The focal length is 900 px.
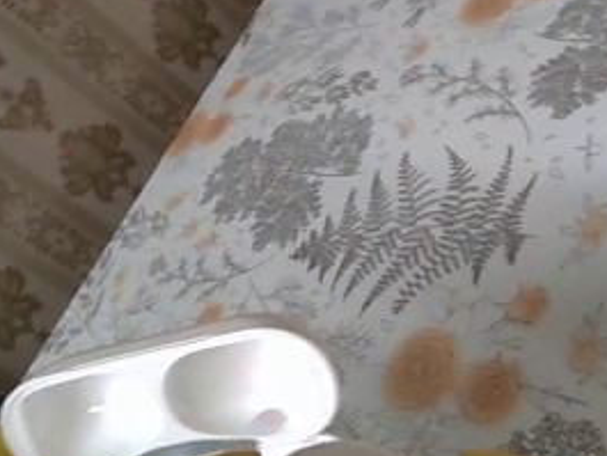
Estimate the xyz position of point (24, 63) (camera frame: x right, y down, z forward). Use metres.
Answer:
(-0.222, -0.132, 0.716)

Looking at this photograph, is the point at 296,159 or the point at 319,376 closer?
the point at 319,376

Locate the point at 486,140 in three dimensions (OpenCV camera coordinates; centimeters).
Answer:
(9.4, -4.5, 45.4)

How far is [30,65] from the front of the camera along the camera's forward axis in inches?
28.32

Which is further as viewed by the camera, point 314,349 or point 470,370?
point 470,370

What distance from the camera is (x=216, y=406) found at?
0.151m

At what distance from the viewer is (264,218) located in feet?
1.835

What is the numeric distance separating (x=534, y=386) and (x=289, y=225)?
0.709 ft

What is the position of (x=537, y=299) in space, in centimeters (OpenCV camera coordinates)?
(9.9, 3.0, 37.6)

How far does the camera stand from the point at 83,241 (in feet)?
2.492

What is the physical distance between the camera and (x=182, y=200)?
0.648 m

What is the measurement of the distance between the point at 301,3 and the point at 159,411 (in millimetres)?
587

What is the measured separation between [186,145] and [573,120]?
1.160ft

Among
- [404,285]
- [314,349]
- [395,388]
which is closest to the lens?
[314,349]

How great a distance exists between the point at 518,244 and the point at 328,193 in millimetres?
153

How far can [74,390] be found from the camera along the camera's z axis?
0.155 metres

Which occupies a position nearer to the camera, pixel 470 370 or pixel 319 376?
pixel 319 376

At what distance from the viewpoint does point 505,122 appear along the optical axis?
452 mm

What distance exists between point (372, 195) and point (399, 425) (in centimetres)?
14.5

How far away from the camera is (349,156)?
0.532 m

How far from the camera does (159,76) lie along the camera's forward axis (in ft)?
2.575

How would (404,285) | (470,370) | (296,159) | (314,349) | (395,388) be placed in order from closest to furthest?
(314,349)
(470,370)
(395,388)
(404,285)
(296,159)
